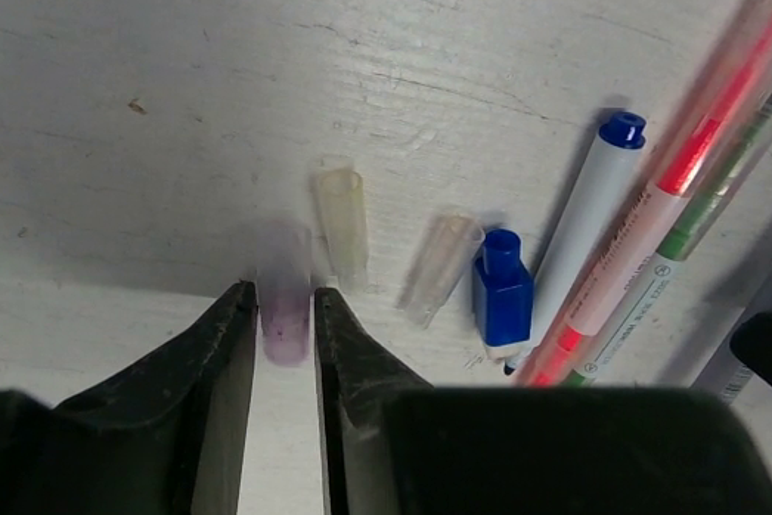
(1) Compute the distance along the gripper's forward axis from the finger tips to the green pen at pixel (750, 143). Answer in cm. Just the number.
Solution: 1.7
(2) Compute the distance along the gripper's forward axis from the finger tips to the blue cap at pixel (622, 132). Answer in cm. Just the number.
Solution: 1.5
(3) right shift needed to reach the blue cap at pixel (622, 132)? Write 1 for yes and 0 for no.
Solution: 1
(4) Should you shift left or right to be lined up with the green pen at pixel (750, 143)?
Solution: right
